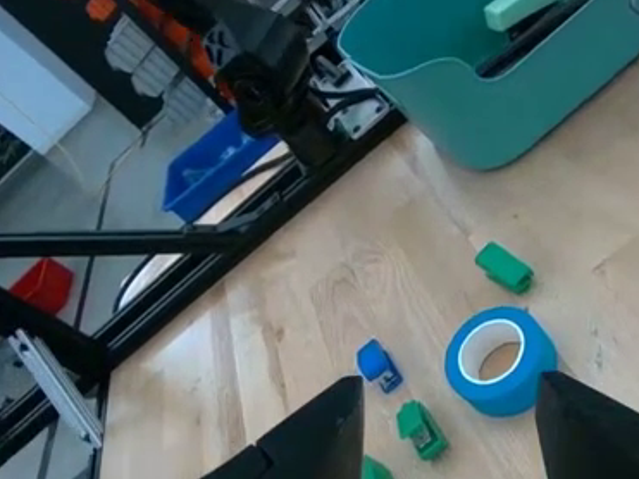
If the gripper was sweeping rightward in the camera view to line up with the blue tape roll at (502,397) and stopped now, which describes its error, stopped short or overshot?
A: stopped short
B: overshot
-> A
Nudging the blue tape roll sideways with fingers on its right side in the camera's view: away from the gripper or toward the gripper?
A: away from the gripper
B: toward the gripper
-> B
